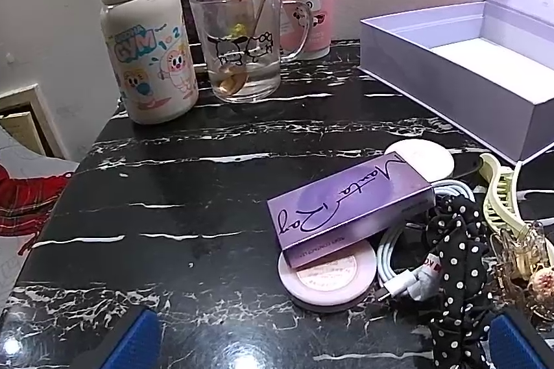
Is it correct to say that the polka-dot scrunchie sits farther from the camera than the cartoon bottle located at (141, 17)?

no

If this picture were rotated 90 degrees counterclockwise, which of the cartoon bottle located at (141, 17) or the polka-dot scrunchie would be further left?

the cartoon bottle

Is the part of the lilac gift box located at (519, 67) lost if only the right half of the frame is kept?

no

When the polka-dot scrunchie is spotted before the cartoon bottle located at (141, 17) during a straight side-to-side glance across the photo, toward which side, right or left, is the glance moving?

left

If I want a cropped picture showing the cartoon bottle located at (141, 17) without the polka-dot scrunchie, should I cut from the left or right side?

right

Starting at the middle of the photo, does the path to the lilac gift box located at (519, 67) head away from or towards the right border?

towards

